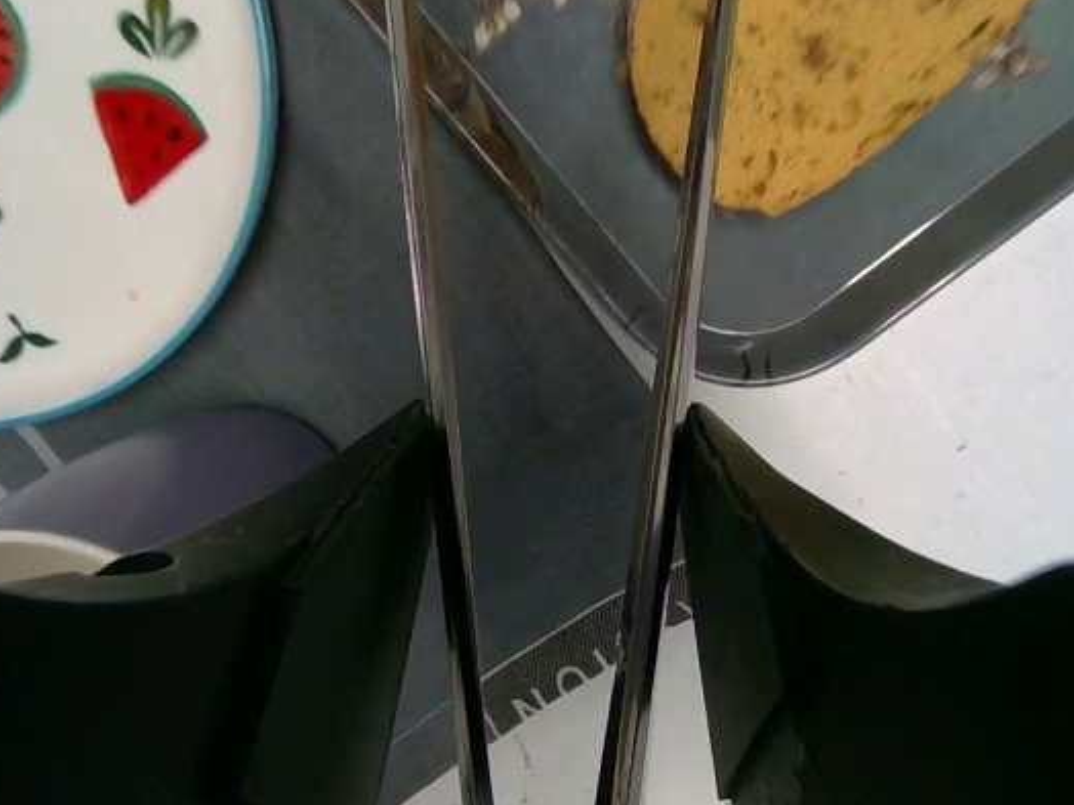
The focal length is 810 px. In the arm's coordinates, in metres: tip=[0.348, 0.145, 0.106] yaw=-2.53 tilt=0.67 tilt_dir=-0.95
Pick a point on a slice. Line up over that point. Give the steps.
Slice: at (859, 11)
Where the gripper would land: (575, 326)
Gap right in the picture ≈ 0.070 m
Gap up in the picture ≈ 0.082 m
Picture right, in the arm's axes = (cos(yaw), sin(yaw)) = (cos(-2.53), sin(-2.53)) = (-0.819, -0.574)
Picture up, in the arm's axes = (-sin(yaw), cos(yaw)) = (0.574, -0.819)
Move = gap right × picture right + gap up × picture up = 0.070 × (-0.819, -0.574) + 0.082 × (0.574, -0.819) = (-0.010, -0.107) m
Target = tip + move = (0.348, 0.145) + (-0.010, -0.107) = (0.338, 0.038) m
Distance to move = √((-0.010)² + (-0.107)²) = 0.107 m
Lined up before the move (within 0.02 m)? 0.107 ≥ 0.02, so no
